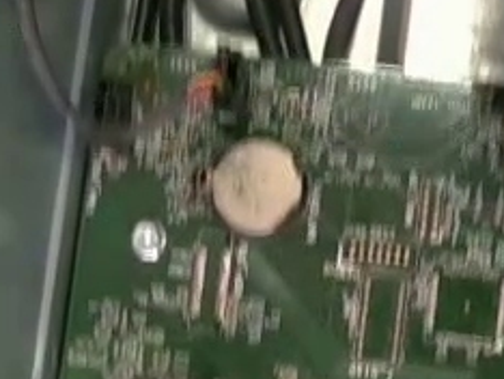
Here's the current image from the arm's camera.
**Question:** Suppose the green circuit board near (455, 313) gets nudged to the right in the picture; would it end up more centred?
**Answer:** no

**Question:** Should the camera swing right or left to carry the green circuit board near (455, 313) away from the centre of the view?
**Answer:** left

